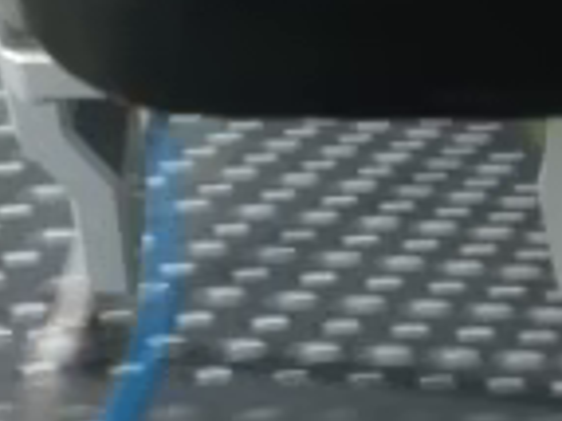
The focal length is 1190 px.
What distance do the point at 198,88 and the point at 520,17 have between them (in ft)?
0.08

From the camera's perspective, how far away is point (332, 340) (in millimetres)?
296

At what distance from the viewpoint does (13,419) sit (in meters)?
0.24

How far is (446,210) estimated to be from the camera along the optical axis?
37.1 centimetres

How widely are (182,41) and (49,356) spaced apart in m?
0.18

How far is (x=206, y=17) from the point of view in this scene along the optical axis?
0.282 feet

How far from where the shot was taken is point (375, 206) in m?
0.36

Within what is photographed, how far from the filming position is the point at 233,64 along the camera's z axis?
3.52 inches

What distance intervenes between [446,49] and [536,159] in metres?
0.34

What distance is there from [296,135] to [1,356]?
0.504 ft

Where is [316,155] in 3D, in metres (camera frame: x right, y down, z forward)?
(0.011, -0.017, 0.377)

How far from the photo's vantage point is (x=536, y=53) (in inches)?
3.49

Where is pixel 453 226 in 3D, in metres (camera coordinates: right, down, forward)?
(0.053, 0.005, 0.365)

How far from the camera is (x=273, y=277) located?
31.1 centimetres

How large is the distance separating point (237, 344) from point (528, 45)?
202 millimetres

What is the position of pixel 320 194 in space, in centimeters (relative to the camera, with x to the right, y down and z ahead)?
(1.2, -0.5, 35.5)

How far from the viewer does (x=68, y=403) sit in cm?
24.9
